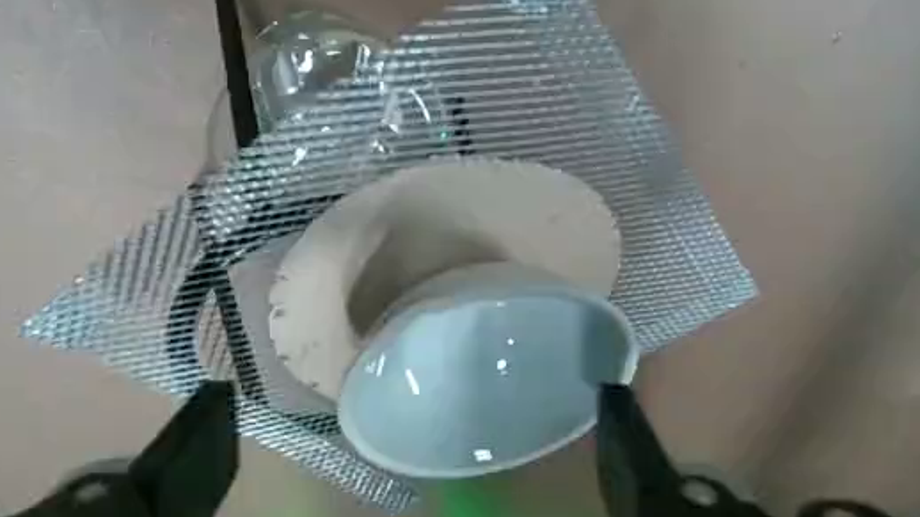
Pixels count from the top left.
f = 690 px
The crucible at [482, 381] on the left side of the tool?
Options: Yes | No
No
